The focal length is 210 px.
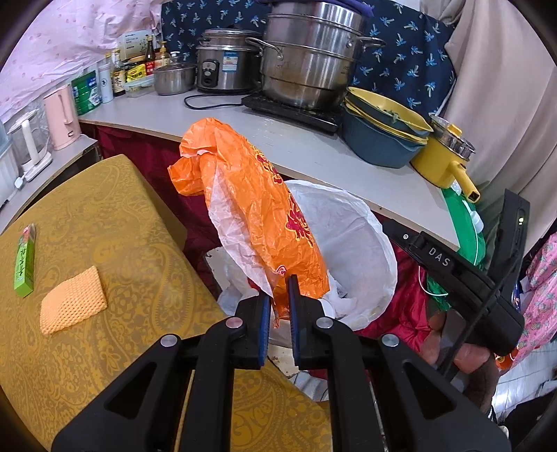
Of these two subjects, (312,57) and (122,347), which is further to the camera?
(312,57)

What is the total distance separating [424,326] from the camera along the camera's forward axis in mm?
551

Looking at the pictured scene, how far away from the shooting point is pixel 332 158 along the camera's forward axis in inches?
17.46

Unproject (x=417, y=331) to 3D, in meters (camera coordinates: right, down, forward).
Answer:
(0.476, 0.366, 0.562)

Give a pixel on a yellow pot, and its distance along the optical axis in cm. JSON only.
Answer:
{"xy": [442, 160], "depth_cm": 42.5}

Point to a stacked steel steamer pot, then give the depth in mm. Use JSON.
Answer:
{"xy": [306, 56], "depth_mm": 388}

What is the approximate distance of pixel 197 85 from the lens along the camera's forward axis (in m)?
0.631

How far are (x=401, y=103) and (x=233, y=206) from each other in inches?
31.30

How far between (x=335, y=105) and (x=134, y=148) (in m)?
0.667

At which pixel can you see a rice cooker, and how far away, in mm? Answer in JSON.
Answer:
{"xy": [225, 70], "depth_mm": 566}

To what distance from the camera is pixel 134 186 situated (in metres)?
0.338

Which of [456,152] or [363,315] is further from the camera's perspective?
[456,152]

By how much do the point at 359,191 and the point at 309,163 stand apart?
0.112 metres

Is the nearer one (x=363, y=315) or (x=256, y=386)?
(x=256, y=386)

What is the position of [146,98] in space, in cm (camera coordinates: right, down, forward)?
(-52.9, -50.6, 61.5)

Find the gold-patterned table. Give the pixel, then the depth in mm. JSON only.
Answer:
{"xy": [115, 243], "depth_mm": 254}

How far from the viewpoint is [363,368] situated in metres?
0.050

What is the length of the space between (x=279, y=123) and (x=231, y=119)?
4.97 inches

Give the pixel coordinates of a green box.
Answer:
(25, 266)

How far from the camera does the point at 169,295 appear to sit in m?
0.226

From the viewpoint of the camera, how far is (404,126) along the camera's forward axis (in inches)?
13.97

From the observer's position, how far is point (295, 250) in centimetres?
11.6

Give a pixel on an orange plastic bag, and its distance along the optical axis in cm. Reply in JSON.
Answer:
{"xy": [254, 209], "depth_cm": 9.7}
